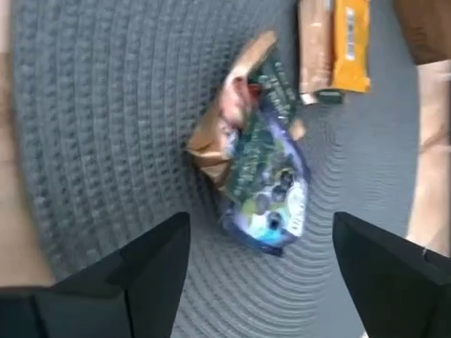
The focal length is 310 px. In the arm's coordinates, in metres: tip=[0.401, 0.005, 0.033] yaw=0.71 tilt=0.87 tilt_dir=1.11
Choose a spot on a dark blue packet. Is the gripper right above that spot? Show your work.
Dark blue packet: pixel (261, 181)
Spot straight below the gripper: (200, 216)
Gap right in the image ≈ 0.028 m
Gap up in the image ≈ 0.014 m
Image right, in the arm's axes = (cos(yaw), sin(yaw)) = (cos(0.71), sin(0.71)) = (0.758, 0.652)
Image up, in the arm's axes = (-sin(yaw), cos(yaw)) = (-0.652, 0.758)
Move = gap right × image right + gap up × image up = 0.028 × (0.758, 0.652) + 0.014 × (-0.652, 0.758) = (0.012, 0.029) m
Goal = tip + move = (0.401, 0.005) + (0.012, 0.029) = (0.413, 0.034) m
Distance to move = √(0.012² + 0.029²) = 0.031 m
Lined up (within 0.02 m)? 0.031 ≥ 0.02, so no
